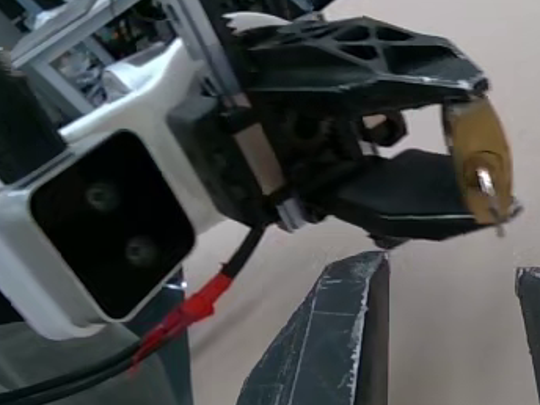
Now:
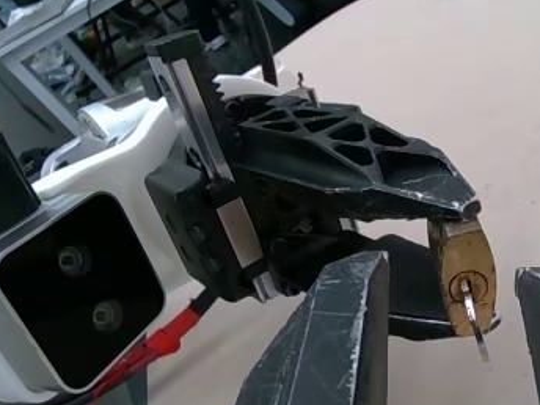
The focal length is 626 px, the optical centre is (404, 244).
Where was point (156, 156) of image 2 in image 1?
[175, 94]
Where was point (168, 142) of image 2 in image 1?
[186, 80]
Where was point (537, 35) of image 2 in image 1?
out of view
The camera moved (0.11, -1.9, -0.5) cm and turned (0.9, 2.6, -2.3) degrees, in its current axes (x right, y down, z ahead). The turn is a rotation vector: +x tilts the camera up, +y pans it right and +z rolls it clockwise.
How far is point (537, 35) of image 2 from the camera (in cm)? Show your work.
In image 1: out of view, so can't triangulate
Estimated depth ~ 45.1 cm
